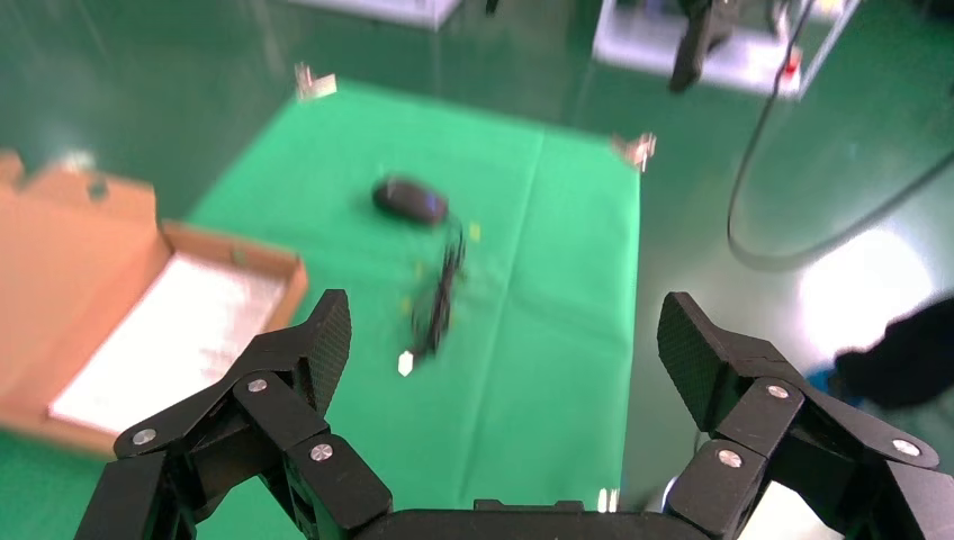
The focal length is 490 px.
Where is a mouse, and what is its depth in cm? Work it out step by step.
Position in the image: (402, 196)
Edge pixels: (376, 187), (447, 211)
Apparent size = √((447 − 376)² + (211 − 187)²) = 75 px
Real size ≈ 9.6 cm
Distance from the camera = focal length × real size ÷ apparent size = 490 × 9.6 ÷ 75 = 62.7 cm
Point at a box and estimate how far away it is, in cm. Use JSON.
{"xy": [88, 250], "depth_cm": 51.6}
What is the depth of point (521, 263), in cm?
60.7
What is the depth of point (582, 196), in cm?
69.0
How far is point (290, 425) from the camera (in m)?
0.093
